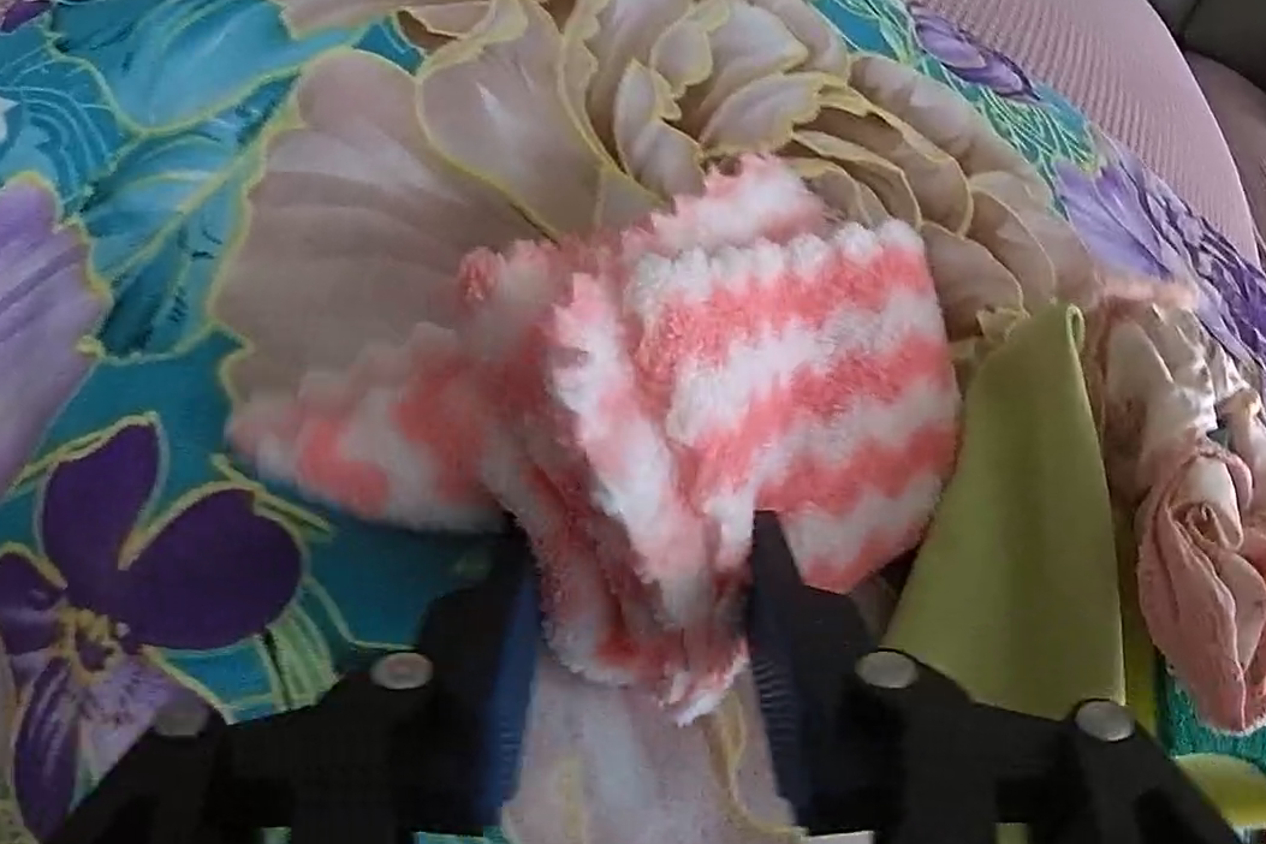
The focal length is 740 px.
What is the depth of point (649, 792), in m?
0.11
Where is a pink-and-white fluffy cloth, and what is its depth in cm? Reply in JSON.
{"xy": [713, 361], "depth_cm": 10.9}
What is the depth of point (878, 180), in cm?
20.9
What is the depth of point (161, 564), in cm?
10.2
